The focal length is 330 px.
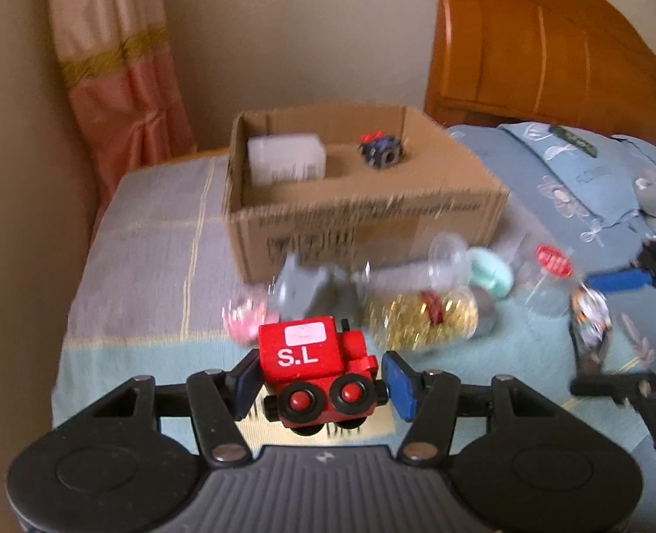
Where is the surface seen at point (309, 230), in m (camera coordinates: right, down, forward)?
(-0.014, -0.027, 0.246)

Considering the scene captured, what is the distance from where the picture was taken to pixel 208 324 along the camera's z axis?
252 mm

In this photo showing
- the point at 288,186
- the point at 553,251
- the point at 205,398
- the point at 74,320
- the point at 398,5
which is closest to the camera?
the point at 205,398

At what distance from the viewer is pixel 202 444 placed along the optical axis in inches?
2.31

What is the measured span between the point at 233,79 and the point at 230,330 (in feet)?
2.741

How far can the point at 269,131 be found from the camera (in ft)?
1.365

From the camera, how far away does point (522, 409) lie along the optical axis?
76 mm

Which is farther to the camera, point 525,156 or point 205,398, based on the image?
point 525,156

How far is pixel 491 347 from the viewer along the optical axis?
0.241m

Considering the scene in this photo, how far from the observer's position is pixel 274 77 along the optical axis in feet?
2.672

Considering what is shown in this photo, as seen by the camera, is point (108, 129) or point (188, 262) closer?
point (188, 262)

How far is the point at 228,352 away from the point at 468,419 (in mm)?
186

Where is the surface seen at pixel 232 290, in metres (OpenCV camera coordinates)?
(-0.083, 0.021, 0.275)

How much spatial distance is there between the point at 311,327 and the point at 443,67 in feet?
2.792

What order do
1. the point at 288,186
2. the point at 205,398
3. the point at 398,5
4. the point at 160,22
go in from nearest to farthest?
1. the point at 205,398
2. the point at 288,186
3. the point at 160,22
4. the point at 398,5

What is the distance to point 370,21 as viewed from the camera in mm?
731

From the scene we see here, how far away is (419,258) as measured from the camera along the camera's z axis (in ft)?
0.975

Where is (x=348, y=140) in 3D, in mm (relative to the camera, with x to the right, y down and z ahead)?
(30, -185, 451)

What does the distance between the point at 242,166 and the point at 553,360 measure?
366 millimetres

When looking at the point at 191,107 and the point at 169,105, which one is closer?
the point at 169,105

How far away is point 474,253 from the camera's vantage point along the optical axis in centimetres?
28.7

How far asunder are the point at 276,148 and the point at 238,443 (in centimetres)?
33.2

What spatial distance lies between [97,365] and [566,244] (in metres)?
0.721
